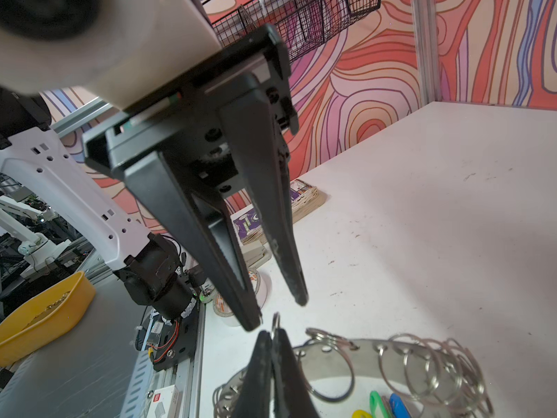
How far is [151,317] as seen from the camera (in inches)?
17.68

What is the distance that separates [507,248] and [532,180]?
0.14 meters

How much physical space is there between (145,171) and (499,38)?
71.4 cm

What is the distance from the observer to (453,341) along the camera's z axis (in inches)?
9.41

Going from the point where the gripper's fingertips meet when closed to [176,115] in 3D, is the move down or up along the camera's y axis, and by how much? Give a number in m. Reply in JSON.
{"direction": "up", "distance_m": 0.087}

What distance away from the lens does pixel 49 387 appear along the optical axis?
0.42 meters

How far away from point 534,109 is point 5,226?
158.9 cm

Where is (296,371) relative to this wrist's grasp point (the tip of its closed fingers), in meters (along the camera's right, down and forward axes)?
(0.008, -0.005, -0.025)

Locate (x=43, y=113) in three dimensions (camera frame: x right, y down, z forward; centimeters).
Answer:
(-30.1, -11.4, 28.8)

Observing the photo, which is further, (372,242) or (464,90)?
(464,90)

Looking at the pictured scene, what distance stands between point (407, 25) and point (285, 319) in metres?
0.72

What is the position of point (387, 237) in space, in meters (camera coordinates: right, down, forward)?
(0.171, 0.042, 0.373)

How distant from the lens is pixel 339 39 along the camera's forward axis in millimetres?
585

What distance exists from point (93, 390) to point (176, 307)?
0.18 metres

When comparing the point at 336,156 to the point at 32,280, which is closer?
the point at 336,156

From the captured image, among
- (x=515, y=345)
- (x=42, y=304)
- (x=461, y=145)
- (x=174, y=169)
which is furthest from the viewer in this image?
(x=42, y=304)

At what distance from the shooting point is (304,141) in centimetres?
67.1

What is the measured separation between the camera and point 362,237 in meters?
0.40

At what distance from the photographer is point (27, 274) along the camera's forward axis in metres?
0.92

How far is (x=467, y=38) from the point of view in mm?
548

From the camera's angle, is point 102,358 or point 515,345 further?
point 102,358

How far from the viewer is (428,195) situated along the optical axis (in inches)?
15.95

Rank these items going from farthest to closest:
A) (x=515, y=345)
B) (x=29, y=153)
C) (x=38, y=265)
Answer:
(x=38, y=265) → (x=29, y=153) → (x=515, y=345)

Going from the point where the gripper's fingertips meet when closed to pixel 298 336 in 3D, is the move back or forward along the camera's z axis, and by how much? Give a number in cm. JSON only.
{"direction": "forward", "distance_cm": 21.4}

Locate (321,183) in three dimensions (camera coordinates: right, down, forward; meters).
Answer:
(0.104, -0.059, 0.585)

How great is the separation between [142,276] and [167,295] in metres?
0.06

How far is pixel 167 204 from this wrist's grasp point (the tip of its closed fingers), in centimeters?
6.7
